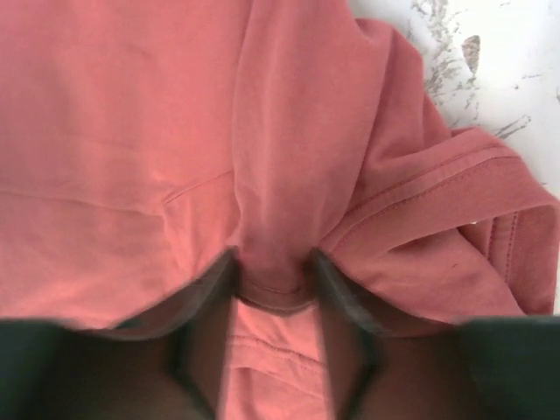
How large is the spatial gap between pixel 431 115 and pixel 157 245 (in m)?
0.178

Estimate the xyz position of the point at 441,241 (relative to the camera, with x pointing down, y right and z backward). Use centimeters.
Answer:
(1.5, 7.9, -16.5)

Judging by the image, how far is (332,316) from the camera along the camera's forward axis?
9.9 centimetres

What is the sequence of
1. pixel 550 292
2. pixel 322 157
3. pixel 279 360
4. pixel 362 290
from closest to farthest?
pixel 362 290 → pixel 322 157 → pixel 550 292 → pixel 279 360

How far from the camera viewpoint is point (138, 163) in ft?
0.702

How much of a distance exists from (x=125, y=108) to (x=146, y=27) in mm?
48

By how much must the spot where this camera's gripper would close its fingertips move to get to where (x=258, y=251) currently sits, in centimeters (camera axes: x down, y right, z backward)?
(-0.4, -0.6, 1.2)

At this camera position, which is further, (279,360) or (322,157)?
(279,360)

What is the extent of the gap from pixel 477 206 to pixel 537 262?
0.058 metres

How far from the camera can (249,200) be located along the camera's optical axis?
0.461 ft

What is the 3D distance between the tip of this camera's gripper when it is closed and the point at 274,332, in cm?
6.9

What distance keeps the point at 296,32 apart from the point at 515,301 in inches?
6.46

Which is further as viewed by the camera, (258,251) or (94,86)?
(94,86)

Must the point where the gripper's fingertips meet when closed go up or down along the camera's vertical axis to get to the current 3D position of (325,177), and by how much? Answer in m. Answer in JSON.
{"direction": "up", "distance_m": 0.034}

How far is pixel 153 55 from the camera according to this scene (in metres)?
0.193

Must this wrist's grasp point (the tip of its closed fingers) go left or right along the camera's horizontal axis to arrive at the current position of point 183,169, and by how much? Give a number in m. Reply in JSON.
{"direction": "left", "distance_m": 0.055}

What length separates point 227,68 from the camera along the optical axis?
18.3 centimetres

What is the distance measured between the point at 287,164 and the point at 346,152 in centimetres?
2.3

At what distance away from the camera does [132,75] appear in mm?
200

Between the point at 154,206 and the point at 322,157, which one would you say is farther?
the point at 154,206

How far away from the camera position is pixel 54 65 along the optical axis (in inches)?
8.43

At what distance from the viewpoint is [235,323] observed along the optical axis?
0.666 ft

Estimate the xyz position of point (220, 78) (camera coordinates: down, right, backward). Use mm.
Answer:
(-72, -32, -186)

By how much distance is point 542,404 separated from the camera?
0.030 m

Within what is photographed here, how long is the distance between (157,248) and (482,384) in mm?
218

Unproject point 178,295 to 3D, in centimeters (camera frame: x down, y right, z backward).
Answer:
(2.4, -2.8, -9.6)

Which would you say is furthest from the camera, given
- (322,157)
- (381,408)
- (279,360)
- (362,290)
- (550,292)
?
(279,360)
